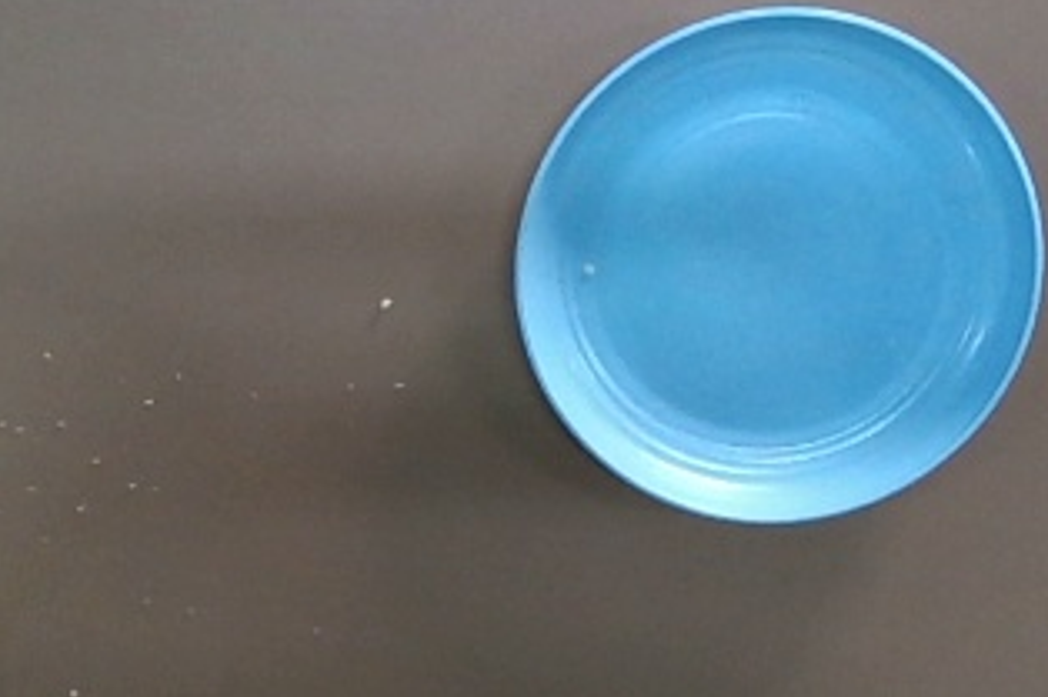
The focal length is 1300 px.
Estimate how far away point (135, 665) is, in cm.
53.8
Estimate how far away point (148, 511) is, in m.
0.52
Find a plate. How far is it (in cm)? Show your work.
Pixel: (782, 251)
Edges: (592, 451), (967, 76)
Apparent span = √((967 - 592)² + (451 - 76)²) = 530 px
True span ≈ 19.9 cm
Distance from the camera = focal length · true span / apparent span = 1300 · 19.9 / 530 = 48.8 cm
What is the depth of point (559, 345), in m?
0.50
